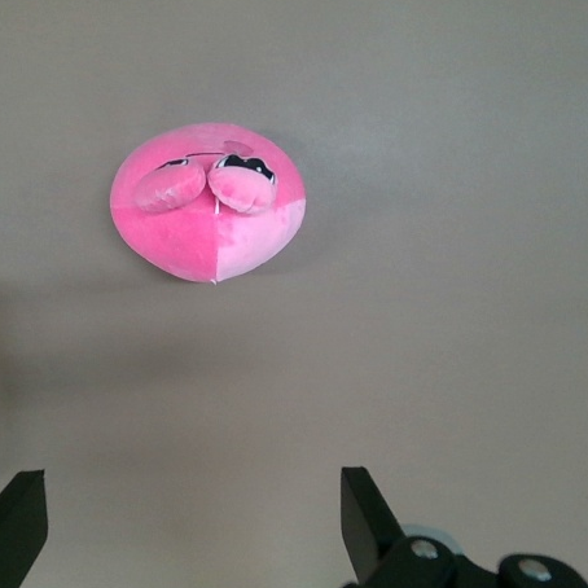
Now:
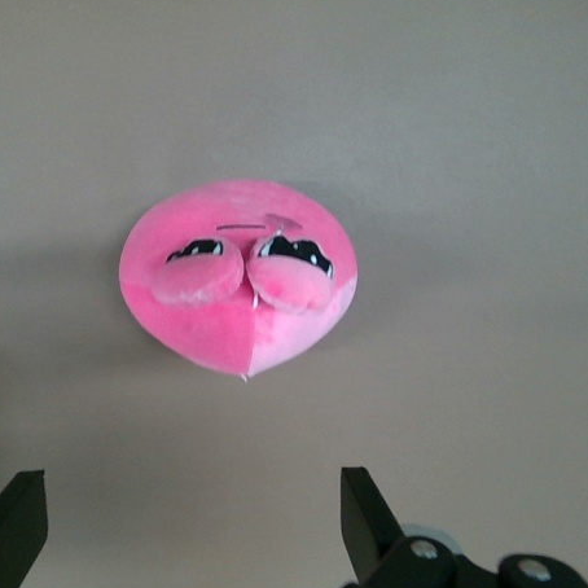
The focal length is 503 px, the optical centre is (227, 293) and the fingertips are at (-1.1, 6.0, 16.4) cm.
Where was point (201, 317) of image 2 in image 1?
[175, 225]
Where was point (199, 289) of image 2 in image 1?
[169, 188]
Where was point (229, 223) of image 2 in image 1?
[196, 151]
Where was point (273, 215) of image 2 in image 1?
[230, 142]
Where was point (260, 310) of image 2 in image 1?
[222, 216]
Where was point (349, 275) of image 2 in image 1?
[296, 196]
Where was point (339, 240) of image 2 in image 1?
[287, 167]
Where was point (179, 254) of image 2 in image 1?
[155, 170]
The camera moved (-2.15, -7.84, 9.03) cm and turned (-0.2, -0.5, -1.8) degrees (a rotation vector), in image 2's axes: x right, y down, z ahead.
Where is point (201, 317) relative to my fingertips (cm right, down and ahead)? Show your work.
Match in image 1: (175, 225)
Lens distortion: small
Without the rotation = (175, 225) rotated by (0.2, 0.5, 1.8) degrees = (182, 222)
Disparity in y = 222 − 317 = -95 px
Pixels from centre = 222 − 293 = -71 px
Depth = (focal length × move down − pixels from centre × move ahead) ÷ disparity = (503 × (-7.84) − (-71) × 9.03) ÷ (-95) = (-3943.52 − (-641.13)) ÷ (-95) = -3302.39 ÷ (-95) = 34.8 cm
Right of the camera = (x − centre x) × depth ÷ focal length = (201 − 227) × 34.8 ÷ 503 = -1.8 cm
Down from the camera = (y − centre y) × depth ÷ focal length = (317 − 293) × 34.8 ÷ 503 = 1.7 cm
From the fingertips = (right, down, depth) − fingertips = (-1.8, 1.7, 34.8) − (-1.1, 6.0, 16.4) = (-0.7, -4.3, 18.4) cm
Between the fingers? no
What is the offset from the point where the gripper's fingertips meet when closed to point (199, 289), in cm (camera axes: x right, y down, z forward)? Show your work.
Match in image 1: (169, 188)
Lens distortion: small
Without the rotation = (169, 188) rotated by (0.2, 0.5, 1.8) degrees = (177, 185)
Disparity in y = 185 − 289 = -104 px
Pixels from centre = 185 − 293 = -108 px
Depth = (focal length × move down − pixels from centre × move ahead) ÷ disparity = (503 × (-7.84) − (-108) × 9.03) ÷ (-104) = (-3943.52 − (-975.24)) ÷ (-104) = -2968.28 ÷ (-104) = 28.5 cm
Right of the camera = (x − centre x) × depth ÷ focal length = (199 − 227) × 28.5 ÷ 503 = -1.6 cm
Down from the camera = (y − centre y) × depth ÷ focal length = (289 − 293) × 28.5 ÷ 503 = -0.2 cm
From the fingertips = (right, down, depth) − fingertips = (-1.6, -0.2, 28.5) − (-1.1, 6.0, 16.4) = (-0.5, -6.2, 12.1) cm
Between the fingers? no
